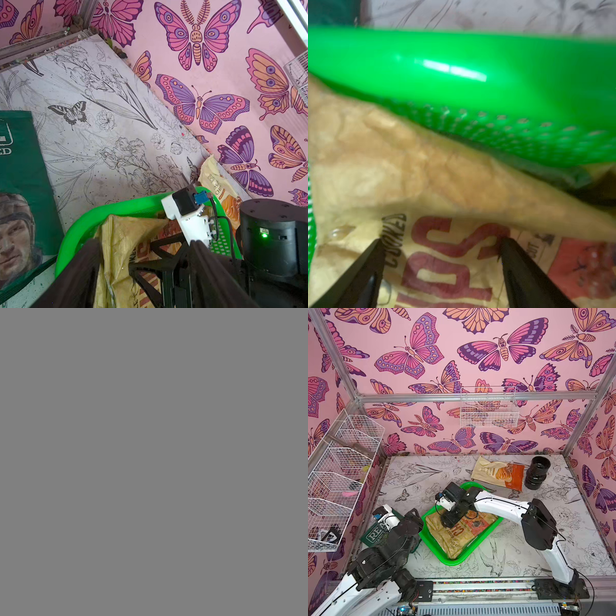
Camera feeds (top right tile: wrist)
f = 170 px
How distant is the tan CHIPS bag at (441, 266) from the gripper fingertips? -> Roughly 14 mm.
